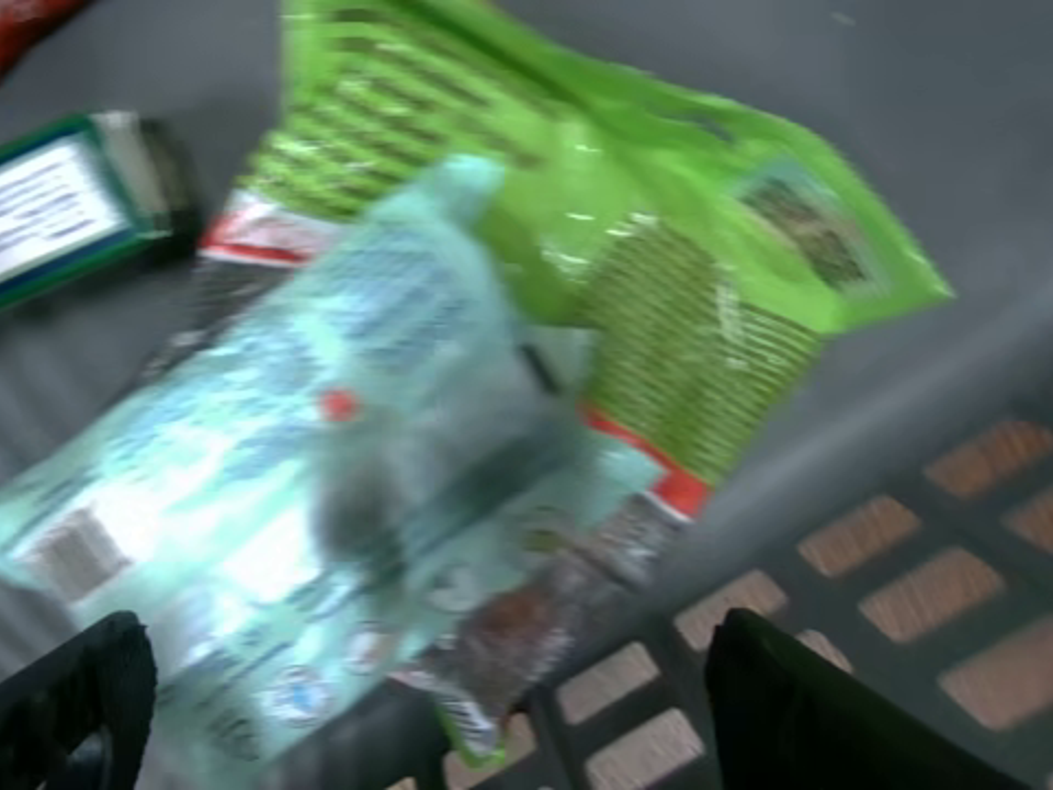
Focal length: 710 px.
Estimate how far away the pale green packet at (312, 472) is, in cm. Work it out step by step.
Physical span ~ 6.8 cm
Endpoints: (220, 343), (432, 640)
Span in the image = sqrt((432 - 220)**2 + (640 - 343)**2) = 365 px
Depth = focal length * physical span / span in the image = 710 * 6.8 / 365 = 13.2 cm
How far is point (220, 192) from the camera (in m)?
0.164
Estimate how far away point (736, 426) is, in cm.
15.1
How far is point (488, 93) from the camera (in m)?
0.128
